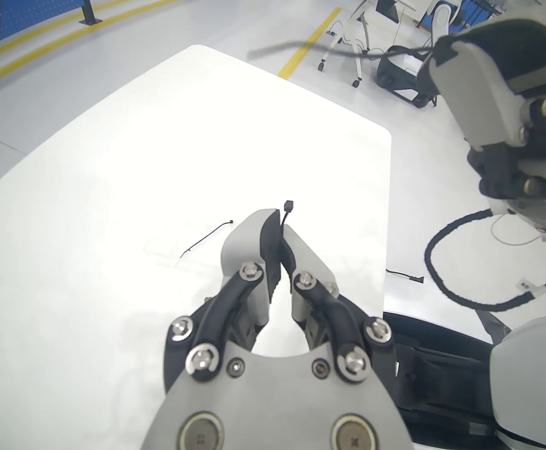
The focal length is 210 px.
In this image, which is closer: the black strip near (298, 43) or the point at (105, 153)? the point at (105, 153)
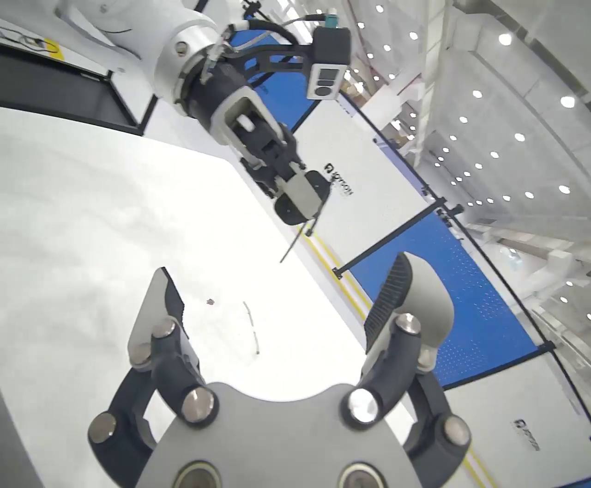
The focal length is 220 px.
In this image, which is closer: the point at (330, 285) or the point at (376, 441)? the point at (376, 441)
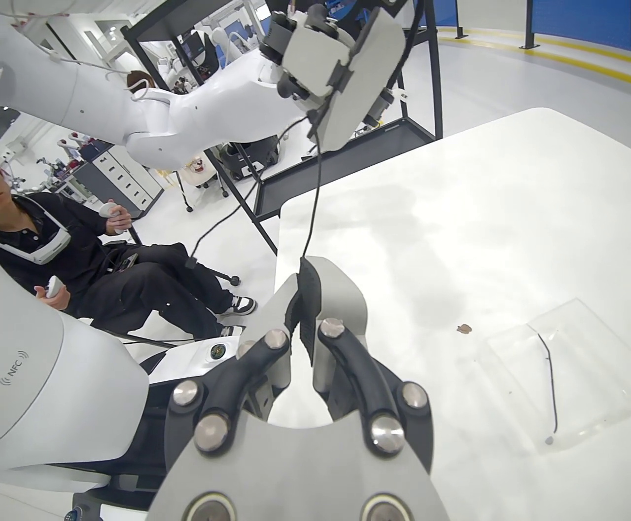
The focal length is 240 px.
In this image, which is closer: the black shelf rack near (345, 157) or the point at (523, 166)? the point at (523, 166)
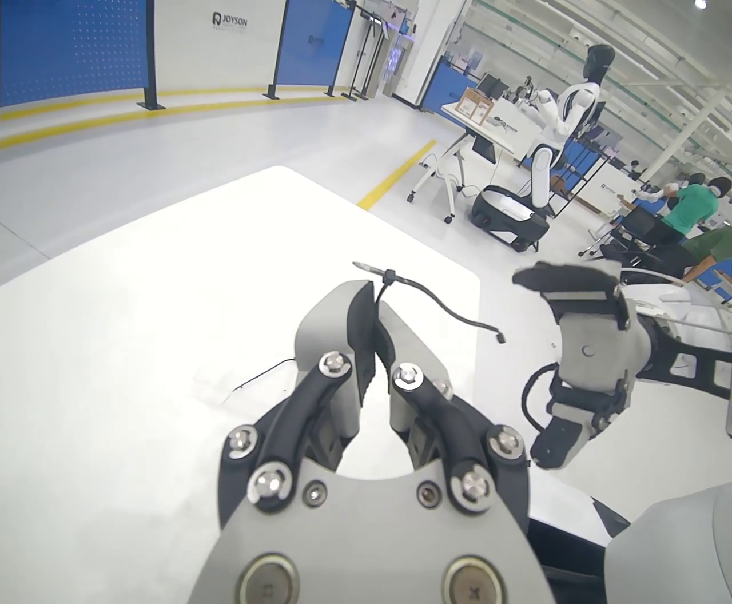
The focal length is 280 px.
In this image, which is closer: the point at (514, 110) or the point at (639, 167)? the point at (514, 110)
